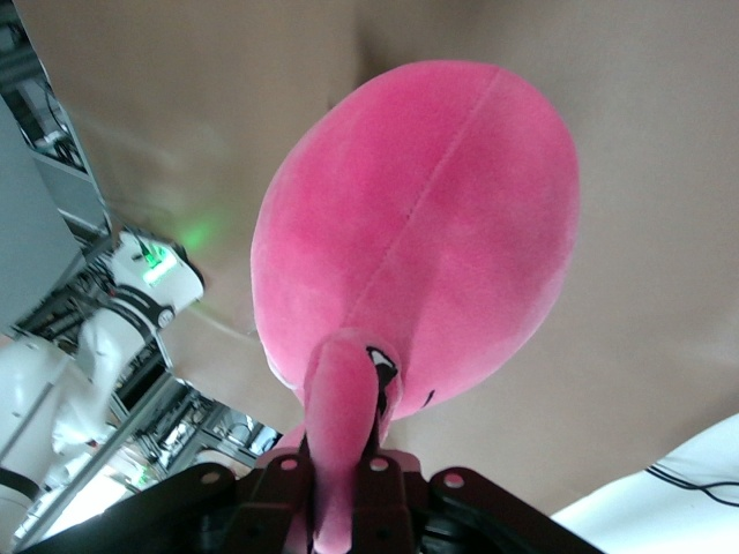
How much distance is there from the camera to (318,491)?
0.122 metres

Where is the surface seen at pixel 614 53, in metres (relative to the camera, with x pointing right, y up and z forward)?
(0.211, 0.199, 0.385)

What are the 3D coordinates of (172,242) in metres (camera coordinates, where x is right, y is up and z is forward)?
(-0.427, 0.083, 0.951)

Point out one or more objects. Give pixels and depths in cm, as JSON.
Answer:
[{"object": "stalk", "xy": [335, 439], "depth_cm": 12.4}]

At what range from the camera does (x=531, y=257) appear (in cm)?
17.9

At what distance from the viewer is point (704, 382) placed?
60.9 centimetres

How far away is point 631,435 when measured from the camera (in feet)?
2.490

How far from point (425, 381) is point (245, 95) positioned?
53.1 cm

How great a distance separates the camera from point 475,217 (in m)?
0.174

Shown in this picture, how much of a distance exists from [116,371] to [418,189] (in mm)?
868

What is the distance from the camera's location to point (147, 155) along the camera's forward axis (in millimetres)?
768

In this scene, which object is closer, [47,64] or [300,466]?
[300,466]

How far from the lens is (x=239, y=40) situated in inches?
20.74

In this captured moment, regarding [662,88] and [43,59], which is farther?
[43,59]

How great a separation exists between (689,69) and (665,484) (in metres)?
0.757

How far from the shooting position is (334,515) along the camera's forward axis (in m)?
0.118

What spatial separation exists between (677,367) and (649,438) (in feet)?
0.656
